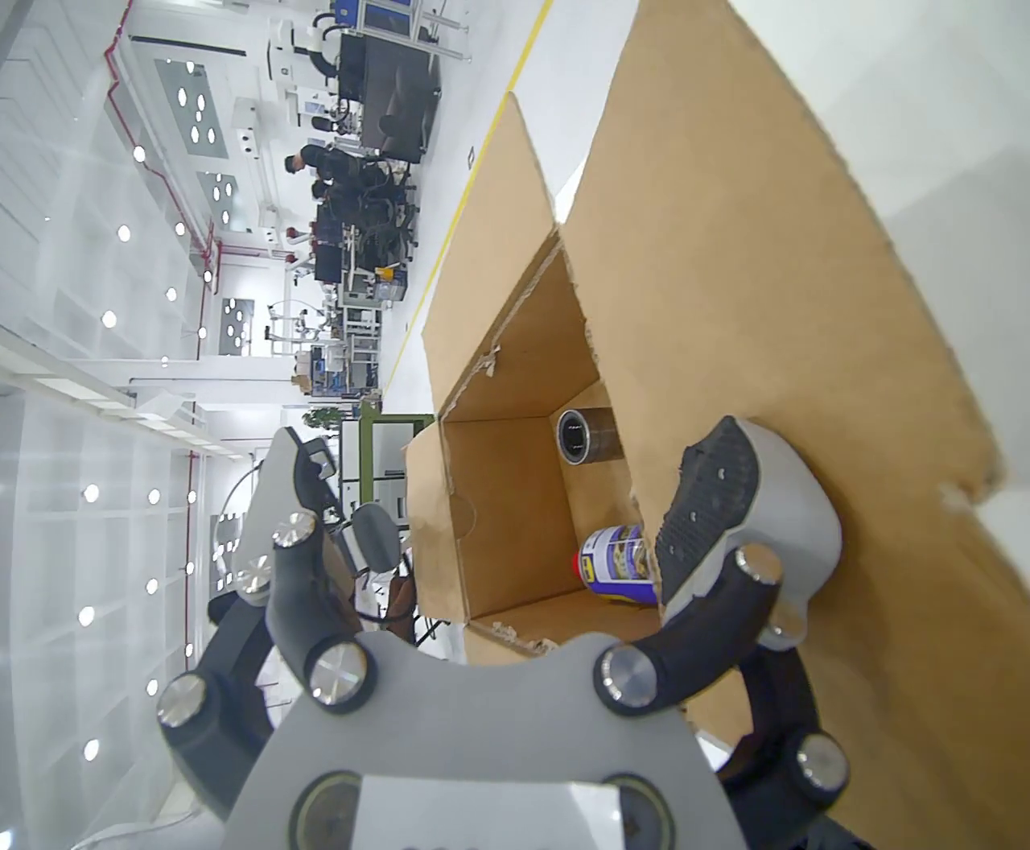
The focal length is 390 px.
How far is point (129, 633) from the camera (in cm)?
429.9
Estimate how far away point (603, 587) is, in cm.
33.8
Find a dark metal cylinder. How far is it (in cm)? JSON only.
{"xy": [585, 435], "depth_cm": 35.9}
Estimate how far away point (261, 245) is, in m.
5.714
